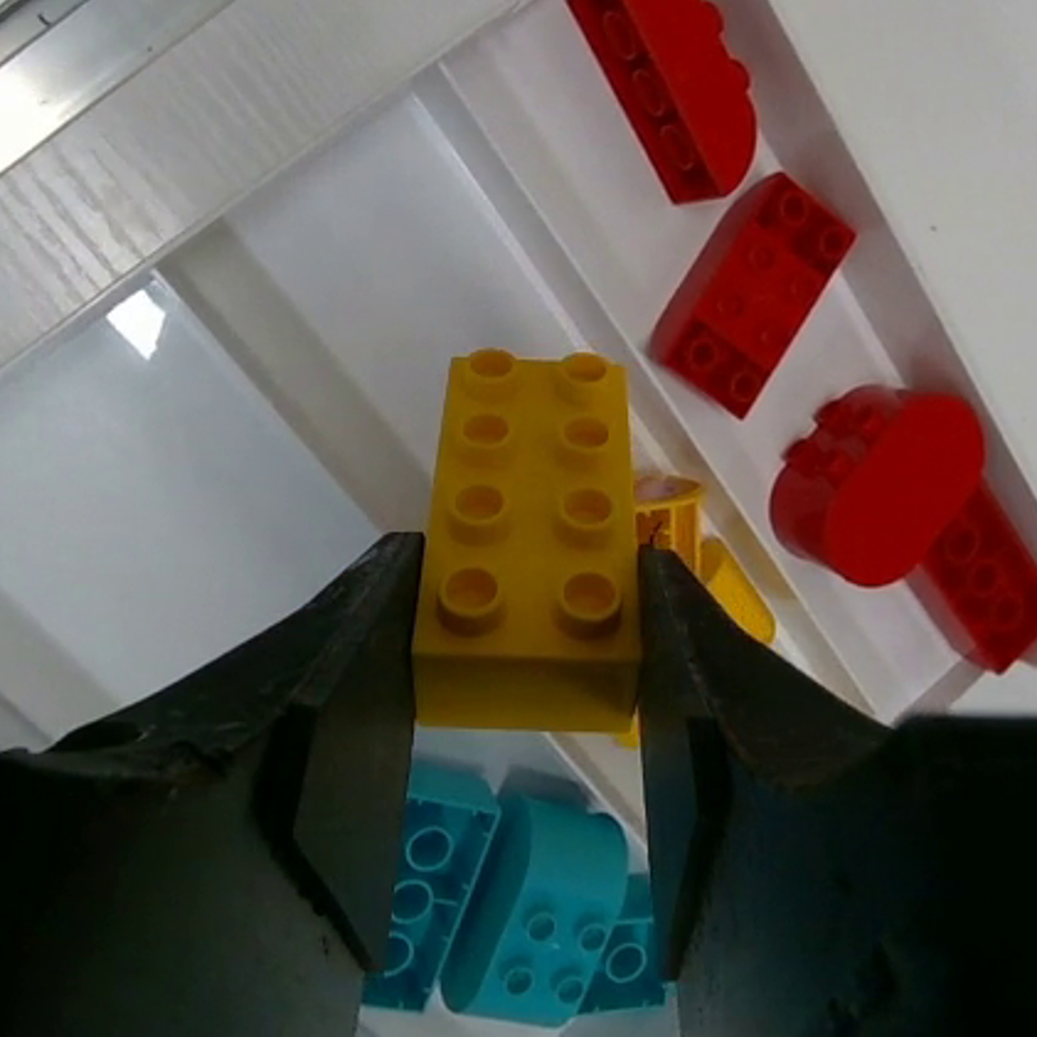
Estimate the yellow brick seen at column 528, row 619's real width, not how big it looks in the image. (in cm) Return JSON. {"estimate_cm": 3.0}
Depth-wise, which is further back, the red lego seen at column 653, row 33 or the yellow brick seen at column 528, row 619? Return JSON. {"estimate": "red lego"}
